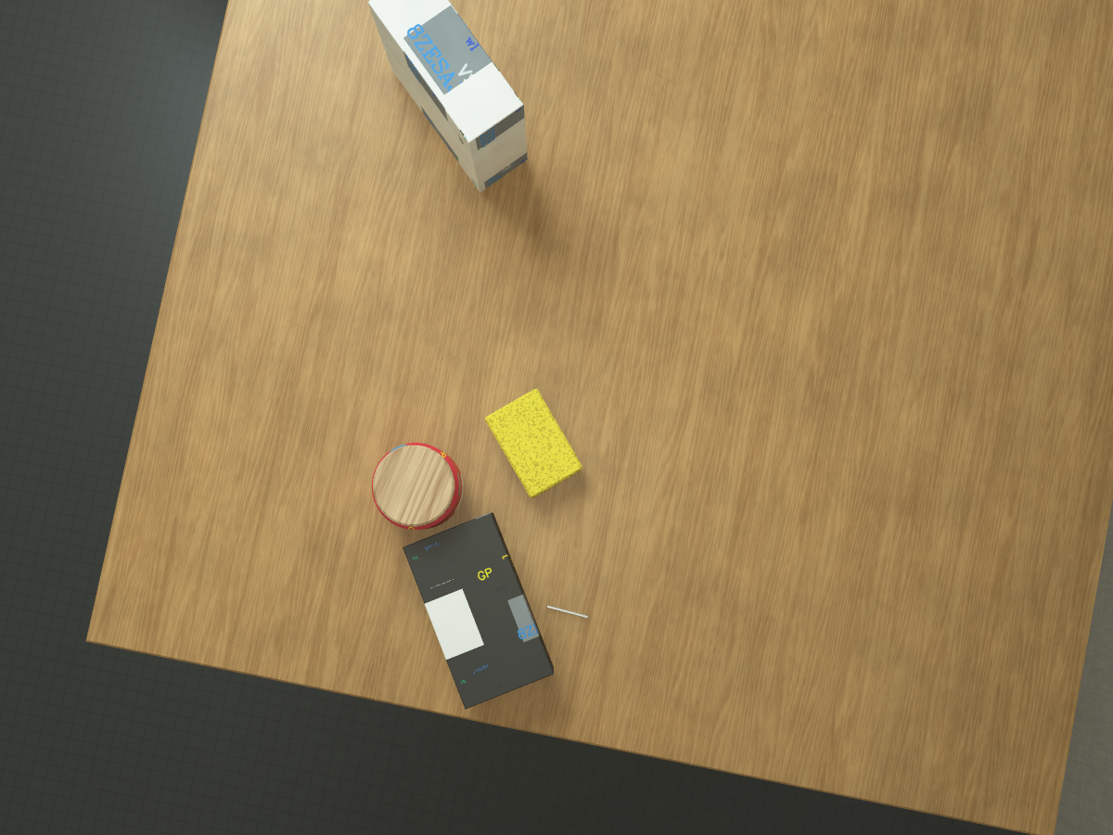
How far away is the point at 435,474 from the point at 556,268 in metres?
0.26

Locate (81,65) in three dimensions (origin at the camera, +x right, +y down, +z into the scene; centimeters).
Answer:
(-77.8, -57.6, 236.2)

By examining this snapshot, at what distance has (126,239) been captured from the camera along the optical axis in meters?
2.34

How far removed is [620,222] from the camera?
1.48 meters

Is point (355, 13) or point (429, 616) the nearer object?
point (429, 616)

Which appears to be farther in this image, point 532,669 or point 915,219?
point 915,219

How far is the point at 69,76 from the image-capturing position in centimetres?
236.1

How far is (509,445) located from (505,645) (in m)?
0.20

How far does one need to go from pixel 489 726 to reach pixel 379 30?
1.27 m

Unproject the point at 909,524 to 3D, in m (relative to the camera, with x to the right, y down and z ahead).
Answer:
(0.356, 0.108, 1.456)

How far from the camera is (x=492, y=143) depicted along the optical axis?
1.33 m

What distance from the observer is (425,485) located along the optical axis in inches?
53.57

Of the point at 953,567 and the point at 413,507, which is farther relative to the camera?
the point at 953,567

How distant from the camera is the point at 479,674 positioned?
4.534 ft

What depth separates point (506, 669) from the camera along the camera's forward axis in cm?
138.2

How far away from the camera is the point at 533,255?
58.02 inches

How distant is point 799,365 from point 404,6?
52.6 cm

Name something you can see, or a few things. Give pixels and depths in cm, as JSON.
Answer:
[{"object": "box", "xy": [479, 610], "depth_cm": 138.6}]
